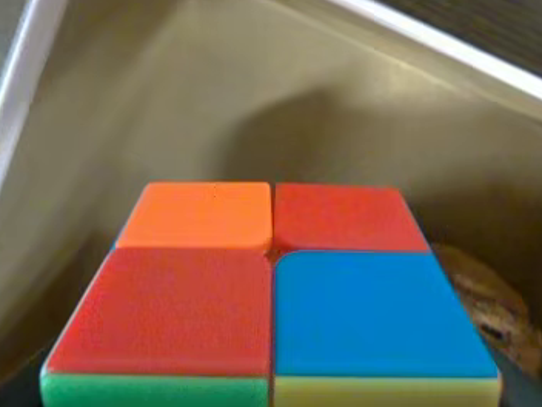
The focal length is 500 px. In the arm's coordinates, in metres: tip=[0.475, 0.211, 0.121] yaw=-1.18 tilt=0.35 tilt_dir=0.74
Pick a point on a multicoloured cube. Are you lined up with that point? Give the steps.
Multicoloured cube: at (274, 295)
Where the gripper would land: (308, 181)
Error right in the image ≈ 0.004 m
Error up in the image ≈ 0.015 m, ignoring height (the point only appears below the landing spot because of the viewpoint)
Image right, in the arm's axes = (cos(yaw), sin(yaw)) = (cos(-1.18), sin(-1.18)) = (0.381, -0.925)
Image up, in the arm's axes = (-sin(yaw), cos(yaw)) = (0.925, 0.381)
Move = error right × image right + error up × image up = 0.004 × (0.381, -0.925) + 0.015 × (0.925, 0.381) = (0.015, 0.002) m
Target = tip + move = (0.475, 0.211) + (0.015, 0.002) = (0.490, 0.213) m
Length of the move = √(0.015² + 0.002²) = 0.015 m
Lined up (within 0.02 m)? 0.015 < 0.02, so yes
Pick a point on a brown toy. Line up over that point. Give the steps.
Brown toy: at (495, 309)
Where the gripper would land: (308, 181)
Error right in the image ≈ 0.063 m
Error up in the image ≈ -0.027 m
Image right, in the arm's axes = (cos(yaw), sin(yaw)) = (cos(-1.18), sin(-1.18)) = (0.381, -0.925)
Image up, in the arm's axes = (-sin(yaw), cos(yaw)) = (0.925, 0.381)
Move = error right × image right + error up × image up = 0.063 × (0.381, -0.925) + (-0.027) × (0.925, 0.381) = (-0.001, -0.069) m
Target = tip + move = (0.475, 0.211) + (-0.001, -0.069) = (0.474, 0.142) m
Length of the move = √((-0.001)² + (-0.069)²) = 0.069 m
Lined up already (within 0.02 m)? 0.069 ≥ 0.02, so no
